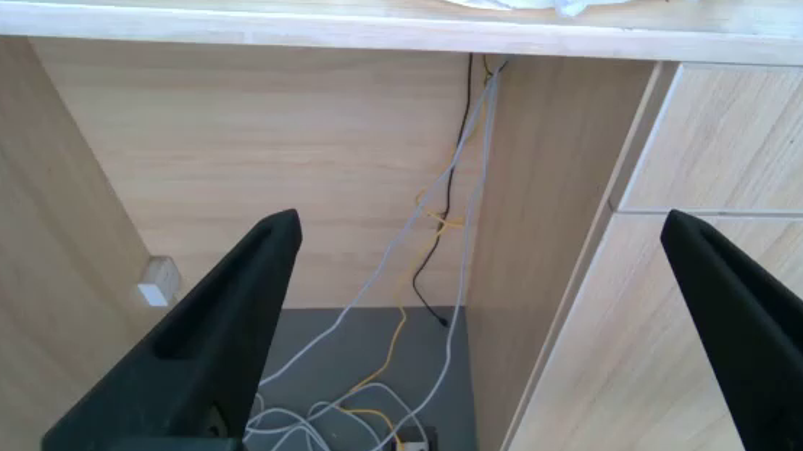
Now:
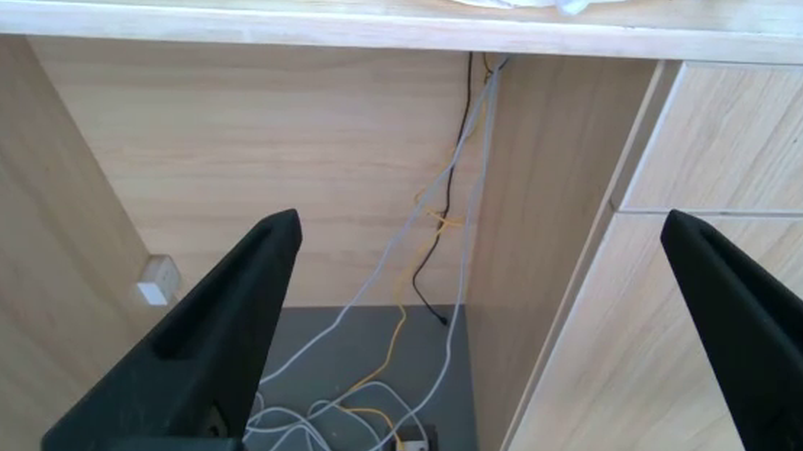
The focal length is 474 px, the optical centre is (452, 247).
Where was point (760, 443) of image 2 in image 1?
on the gripper
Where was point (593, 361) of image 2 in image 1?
[592, 361]
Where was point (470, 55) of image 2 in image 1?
[470, 57]
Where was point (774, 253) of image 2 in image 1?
[772, 252]
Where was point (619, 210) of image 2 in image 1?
[618, 211]
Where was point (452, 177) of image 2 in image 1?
[453, 178]
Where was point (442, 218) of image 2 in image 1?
[443, 219]
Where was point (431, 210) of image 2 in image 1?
[431, 212]
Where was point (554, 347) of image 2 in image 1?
[553, 347]
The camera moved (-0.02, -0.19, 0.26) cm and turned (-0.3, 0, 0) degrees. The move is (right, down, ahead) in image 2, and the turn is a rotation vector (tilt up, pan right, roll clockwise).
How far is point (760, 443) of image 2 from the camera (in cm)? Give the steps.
Match in image 1: it moves with the camera, so can't triangulate
Depth ≈ 9.1 cm
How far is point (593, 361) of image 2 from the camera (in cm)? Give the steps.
Match in image 1: (592, 361)
Lens distortion: small
With the camera's turn undone = (592, 361) rotated by (0.3, 0, 0) degrees = (592, 358)
Parallax in y = 358 - 361 = -3 px, too small to triangulate
Depth ≈ 55.1 cm
